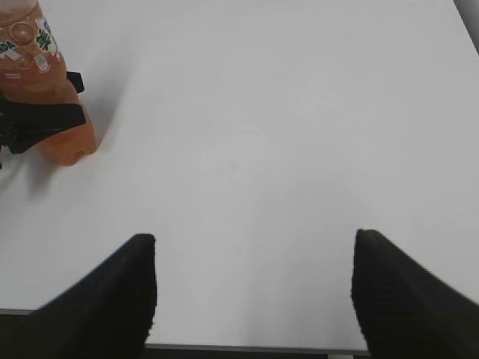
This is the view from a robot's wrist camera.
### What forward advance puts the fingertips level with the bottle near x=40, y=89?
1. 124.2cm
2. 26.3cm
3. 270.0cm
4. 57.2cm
2. 26.3cm

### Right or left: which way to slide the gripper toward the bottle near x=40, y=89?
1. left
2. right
1. left

